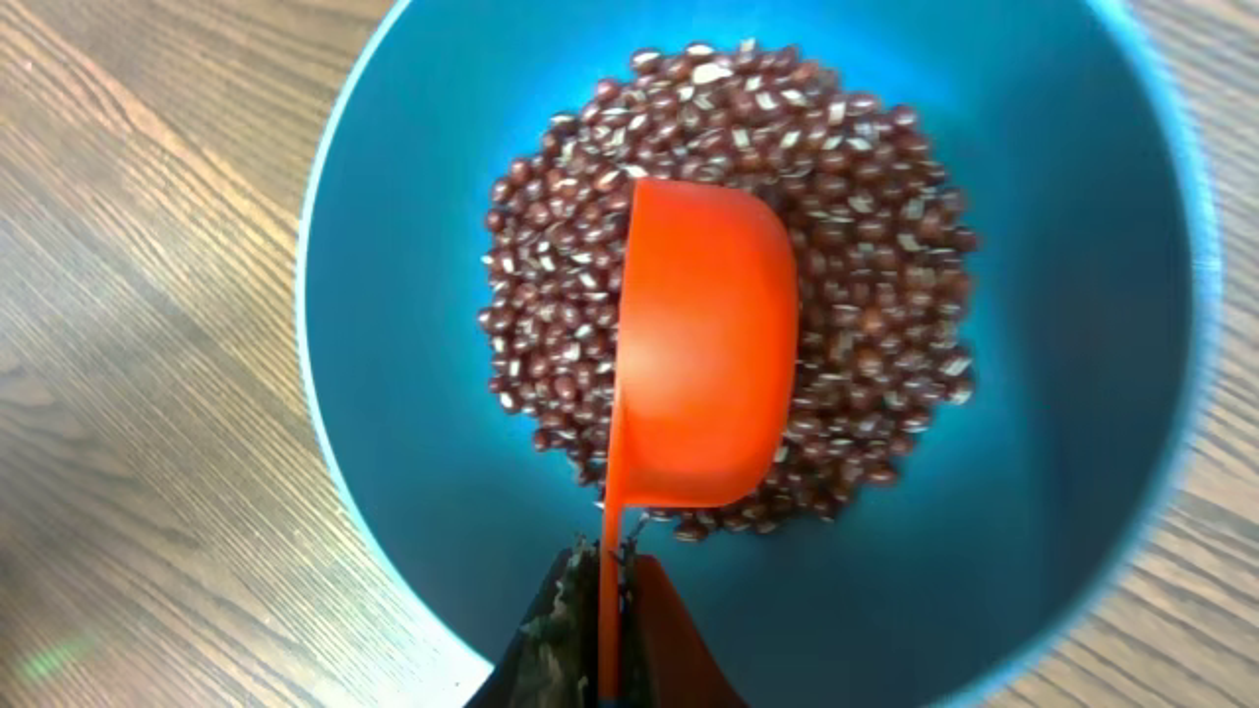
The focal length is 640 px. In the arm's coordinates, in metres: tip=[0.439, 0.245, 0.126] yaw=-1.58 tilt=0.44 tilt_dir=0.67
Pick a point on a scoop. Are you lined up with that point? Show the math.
Scoop: pixel (707, 354)
Where the gripper would land: (732, 420)
Gap right in the picture ≈ 0.011 m, ignoring height (the point only appears left of the landing spot because of the viewpoint)
Gap up in the picture ≈ 0.034 m
Picture right, in the arm's axes = (cos(yaw), sin(yaw)) = (cos(-1.58), sin(-1.58)) = (-0.009, -1.000)
Picture up, in the arm's axes = (-sin(yaw), cos(yaw)) = (1.000, -0.009)
Move = gap right × picture right + gap up × picture up = 0.011 × (-0.009, -1.000) + 0.034 × (1.000, -0.009) = (0.034, -0.011) m
New position = tip + move = (0.439, 0.245) + (0.034, -0.011) = (0.473, 0.234) m
Distance to move = √(0.034² + (-0.011)²) = 0.036 m
Lined up (within 0.02 m)? 0.036 ≥ 0.02, so no
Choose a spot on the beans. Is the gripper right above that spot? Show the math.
Beans: pixel (876, 295)
Where the gripper would land: (732, 420)
Gap right in the picture ≈ 0.040 m
Gap up in the picture ≈ 0.042 m
Picture right, in the arm's axes = (cos(yaw), sin(yaw)) = (cos(-1.58), sin(-1.58)) = (-0.009, -1.000)
Picture up, in the arm's axes = (-sin(yaw), cos(yaw)) = (1.000, -0.009)
Move = gap right × picture right + gap up × picture up = 0.040 × (-0.009, -1.000) + 0.042 × (1.000, -0.009) = (0.042, -0.040) m
New position = tip + move = (0.439, 0.245) + (0.042, -0.040) = (0.481, 0.205) m
Distance to move = √(0.042² + (-0.040)²) = 0.058 m
Lined up (within 0.02 m)? 0.058 ≥ 0.02, so no
